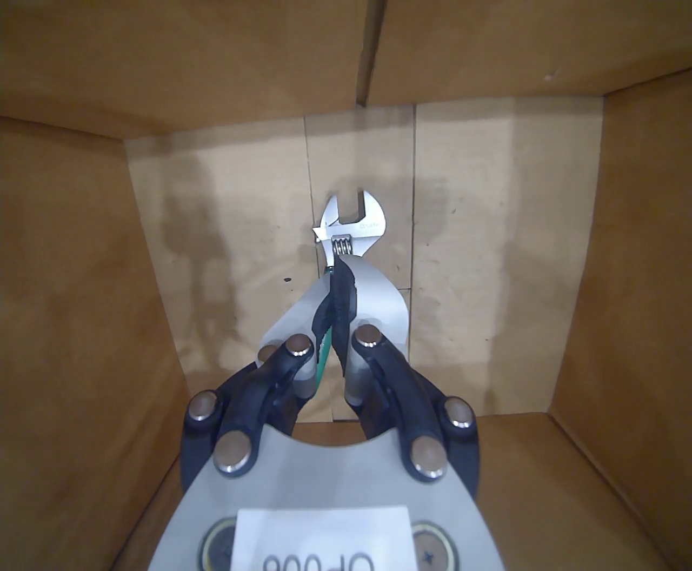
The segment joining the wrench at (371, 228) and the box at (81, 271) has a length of sixteen centimetres.
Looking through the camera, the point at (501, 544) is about thirteen centimetres away.
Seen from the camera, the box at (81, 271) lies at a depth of thirteen centimetres.
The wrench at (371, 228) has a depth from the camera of sixteen centimetres.
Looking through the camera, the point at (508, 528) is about thirteen centimetres away.
